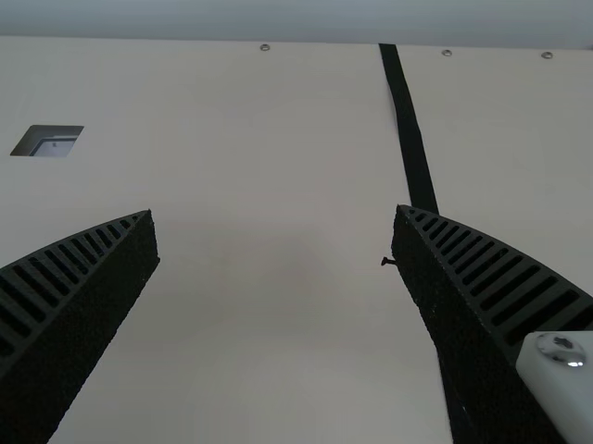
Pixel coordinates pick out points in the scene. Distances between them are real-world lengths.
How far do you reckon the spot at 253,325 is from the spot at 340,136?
roughly 230 mm
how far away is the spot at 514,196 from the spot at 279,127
roughly 254 mm
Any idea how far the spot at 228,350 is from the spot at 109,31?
roughly 550 mm
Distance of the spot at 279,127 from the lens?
roughly 412 mm
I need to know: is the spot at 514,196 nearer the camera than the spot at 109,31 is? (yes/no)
yes
